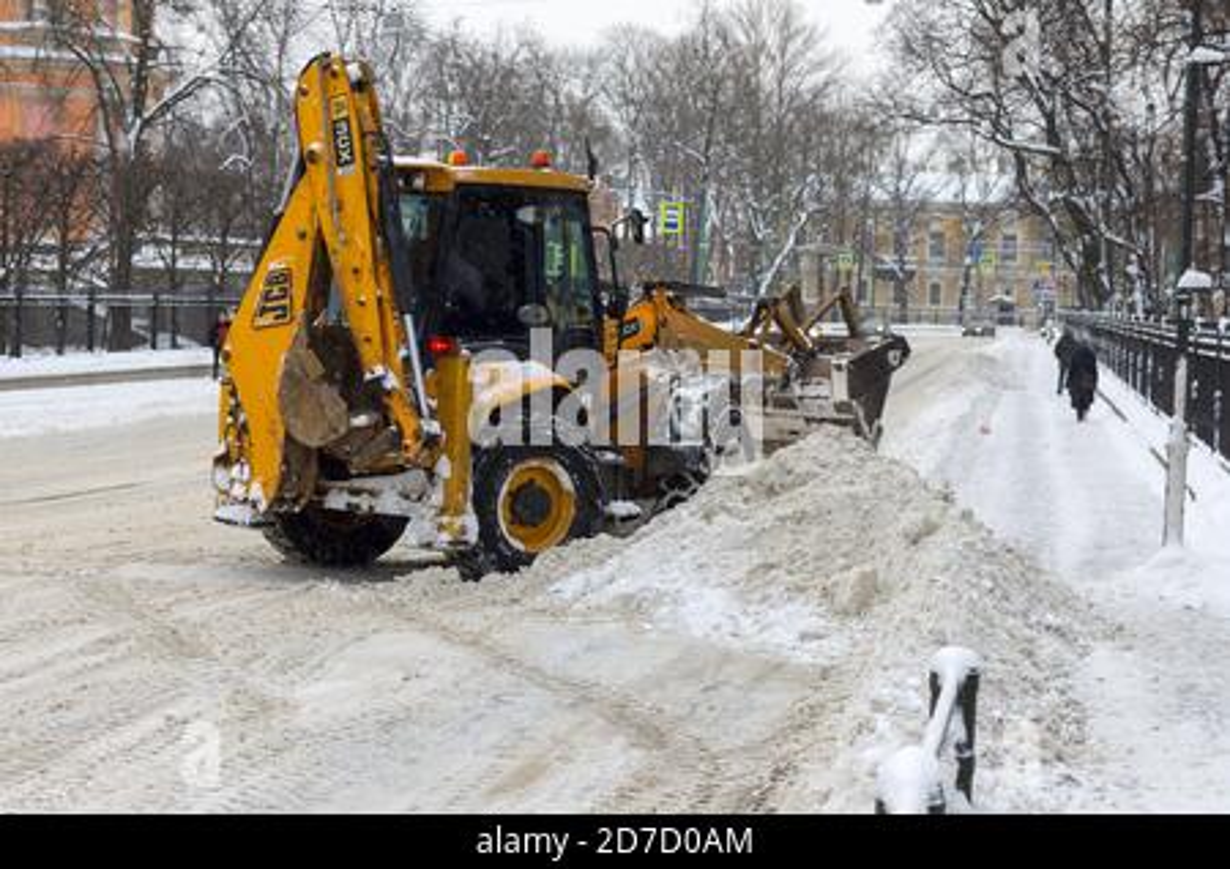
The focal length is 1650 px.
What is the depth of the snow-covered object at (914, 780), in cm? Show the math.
Edges: (876, 784), (943, 784)
Actual size ≈ 18.7 cm
Size in pixels = 943 - 876 = 67 px
Depth = focal length × actual size / size in pixels = 1650 × 18.7 / 67 = 460.5 cm
